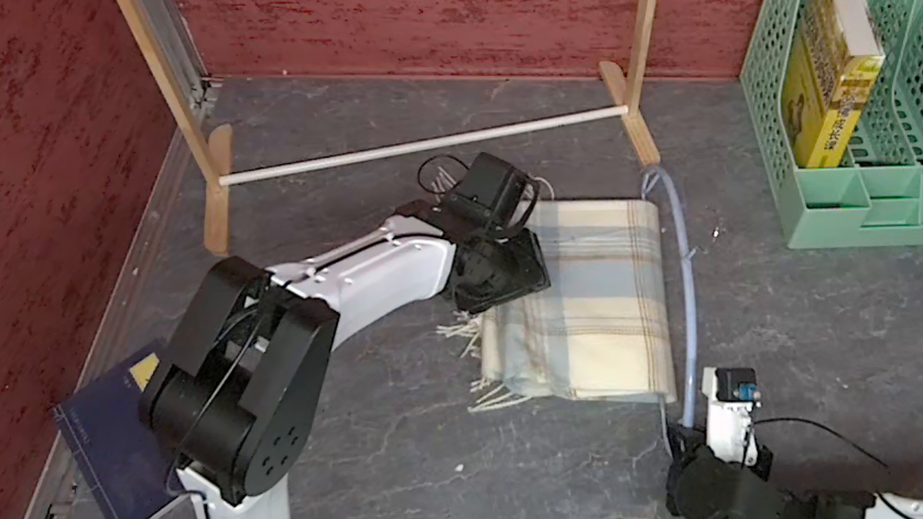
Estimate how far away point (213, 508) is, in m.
0.538
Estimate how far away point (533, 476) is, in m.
0.861
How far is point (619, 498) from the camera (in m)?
0.846
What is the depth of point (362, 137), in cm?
117.0
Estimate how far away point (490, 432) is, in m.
0.892
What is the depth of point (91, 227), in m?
1.002
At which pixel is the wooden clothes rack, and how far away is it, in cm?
(223, 181), 108.2 cm
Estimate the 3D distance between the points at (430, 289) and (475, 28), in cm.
60.5
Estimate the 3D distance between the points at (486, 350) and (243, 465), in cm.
44.9
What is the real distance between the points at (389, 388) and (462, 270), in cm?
29.3
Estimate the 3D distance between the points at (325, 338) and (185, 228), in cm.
65.3
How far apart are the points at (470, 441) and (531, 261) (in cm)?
21.4
